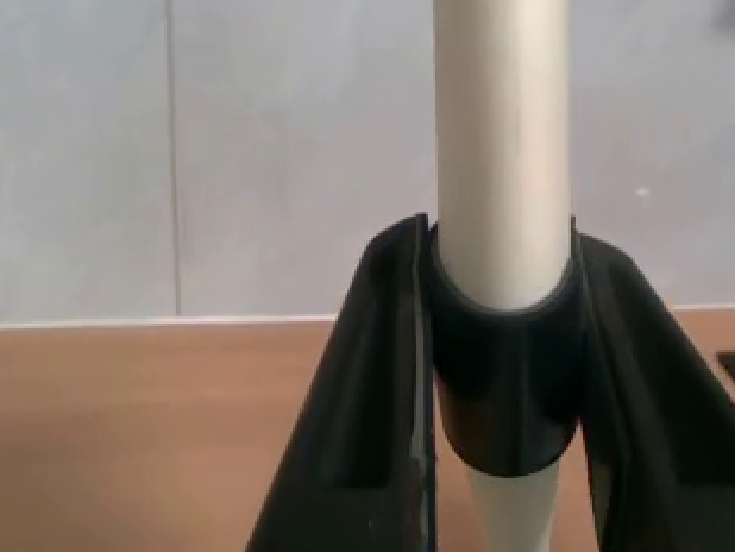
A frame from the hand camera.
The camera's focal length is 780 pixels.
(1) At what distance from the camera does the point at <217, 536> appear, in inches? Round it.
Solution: The camera is 21 inches from the point at <217, 536>.
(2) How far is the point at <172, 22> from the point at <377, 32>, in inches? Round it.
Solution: About 6 inches.
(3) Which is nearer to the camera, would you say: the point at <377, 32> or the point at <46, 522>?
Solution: the point at <46, 522>
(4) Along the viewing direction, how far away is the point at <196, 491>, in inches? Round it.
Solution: 22 inches or so.
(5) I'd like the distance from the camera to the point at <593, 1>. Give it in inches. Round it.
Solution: Maybe 23 inches.
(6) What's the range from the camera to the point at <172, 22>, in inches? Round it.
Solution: About 23 inches from the camera.
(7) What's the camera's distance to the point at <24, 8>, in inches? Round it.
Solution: I'd say 22 inches.
